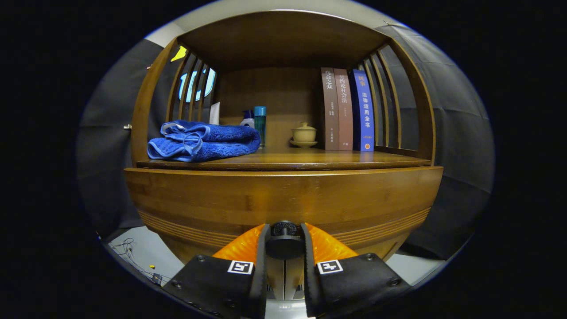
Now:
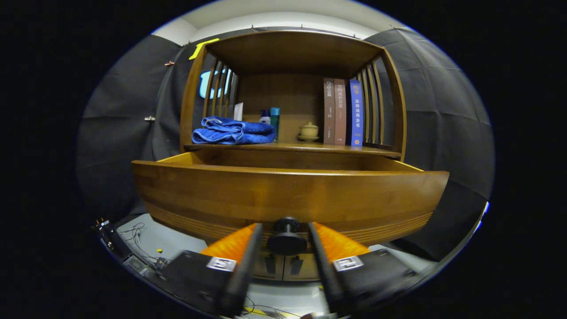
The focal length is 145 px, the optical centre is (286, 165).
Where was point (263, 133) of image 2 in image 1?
[242, 140]
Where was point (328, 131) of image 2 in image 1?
[330, 134]
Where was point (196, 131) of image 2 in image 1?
[151, 142]
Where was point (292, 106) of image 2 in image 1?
[281, 104]
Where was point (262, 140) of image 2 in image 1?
[240, 150]
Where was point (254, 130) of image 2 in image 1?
[225, 136]
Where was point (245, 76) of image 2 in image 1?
[225, 72]
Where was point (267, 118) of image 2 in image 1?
[251, 121]
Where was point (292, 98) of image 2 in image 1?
[280, 95]
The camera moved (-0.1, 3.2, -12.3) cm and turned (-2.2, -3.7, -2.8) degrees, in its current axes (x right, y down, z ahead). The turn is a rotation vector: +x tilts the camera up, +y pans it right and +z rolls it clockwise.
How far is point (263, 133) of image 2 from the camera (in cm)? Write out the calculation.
Match in image 1: (242, 140)
Lens distortion: too large to triangulate
Depth ≈ 38.4 cm
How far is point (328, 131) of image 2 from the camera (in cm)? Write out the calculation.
Match in image 1: (330, 134)
Lens distortion: too large to triangulate
Depth ≈ 45.0 cm
